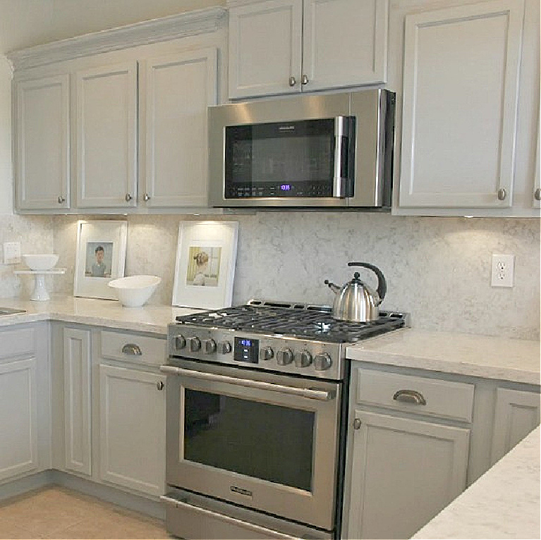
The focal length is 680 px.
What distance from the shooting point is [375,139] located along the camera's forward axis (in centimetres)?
266

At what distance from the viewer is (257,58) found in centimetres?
296

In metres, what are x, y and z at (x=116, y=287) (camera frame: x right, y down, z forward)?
(-0.81, 0.10, 3.60)

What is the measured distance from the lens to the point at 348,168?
272cm

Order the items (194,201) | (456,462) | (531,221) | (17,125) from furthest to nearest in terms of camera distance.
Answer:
(17,125), (194,201), (531,221), (456,462)

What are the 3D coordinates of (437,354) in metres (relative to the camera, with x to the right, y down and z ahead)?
(0.58, 0.30, 2.37)

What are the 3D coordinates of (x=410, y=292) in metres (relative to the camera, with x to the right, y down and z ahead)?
(0.62, 0.10, 3.00)

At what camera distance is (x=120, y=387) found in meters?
3.18

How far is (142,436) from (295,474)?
2.86 feet

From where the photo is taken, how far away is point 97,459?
329cm

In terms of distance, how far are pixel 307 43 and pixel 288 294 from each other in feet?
3.87

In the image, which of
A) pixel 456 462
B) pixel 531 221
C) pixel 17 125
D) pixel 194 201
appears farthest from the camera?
pixel 17 125

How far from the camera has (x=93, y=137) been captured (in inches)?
144

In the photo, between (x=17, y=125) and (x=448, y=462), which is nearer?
(x=448, y=462)

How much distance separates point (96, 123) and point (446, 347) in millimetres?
2214

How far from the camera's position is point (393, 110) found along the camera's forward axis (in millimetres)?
2691

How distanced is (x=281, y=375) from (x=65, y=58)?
228cm

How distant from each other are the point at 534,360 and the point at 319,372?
29.2 inches

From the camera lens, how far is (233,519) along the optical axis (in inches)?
107

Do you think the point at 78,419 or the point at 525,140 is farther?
the point at 78,419

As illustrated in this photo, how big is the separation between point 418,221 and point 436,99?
23.1 inches

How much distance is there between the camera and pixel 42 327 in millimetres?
3391

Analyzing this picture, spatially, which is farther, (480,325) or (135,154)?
(135,154)
